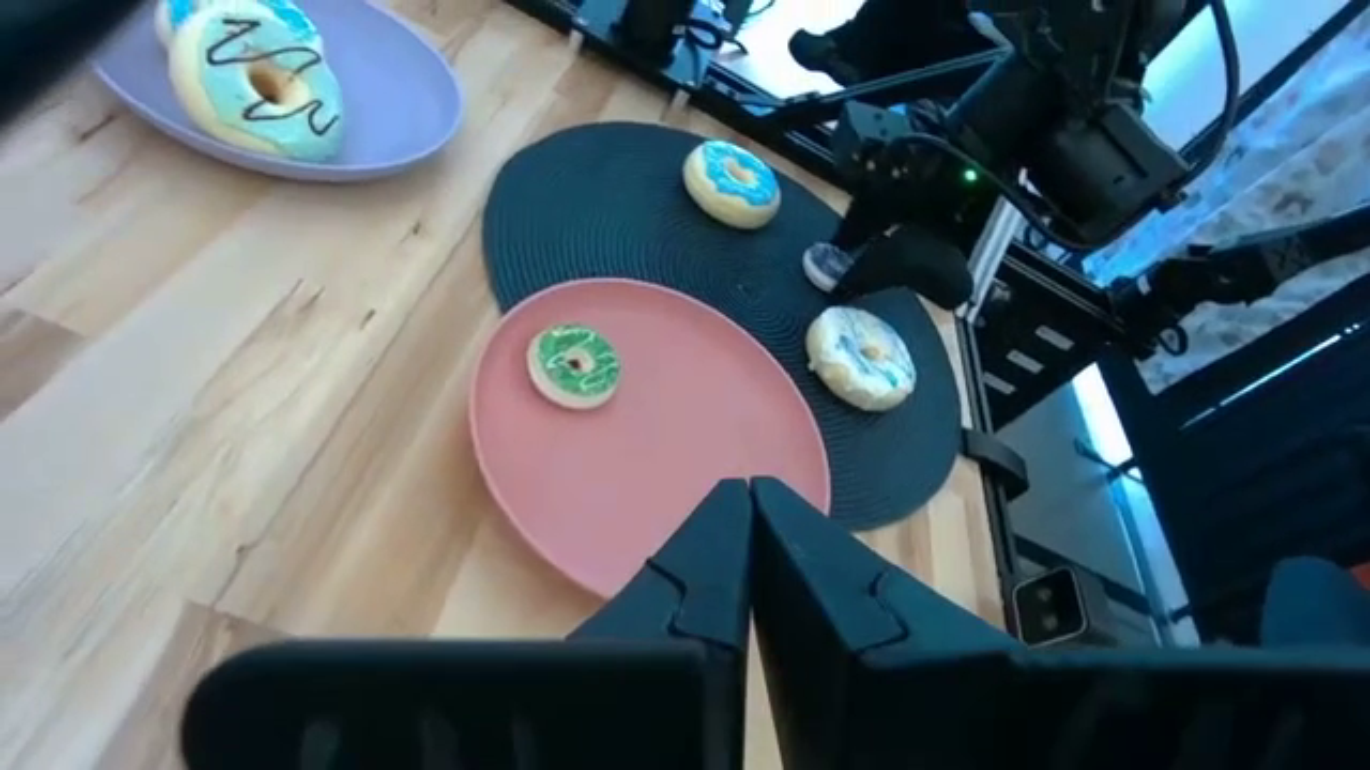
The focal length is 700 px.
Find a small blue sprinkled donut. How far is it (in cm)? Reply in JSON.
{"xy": [731, 178], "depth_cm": 55.0}
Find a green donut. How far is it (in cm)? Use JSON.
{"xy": [572, 356], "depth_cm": 36.8}
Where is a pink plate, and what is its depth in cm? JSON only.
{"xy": [602, 473], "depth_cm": 35.1}
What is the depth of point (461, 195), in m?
0.441
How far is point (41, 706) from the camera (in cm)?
21.4
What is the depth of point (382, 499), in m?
0.301
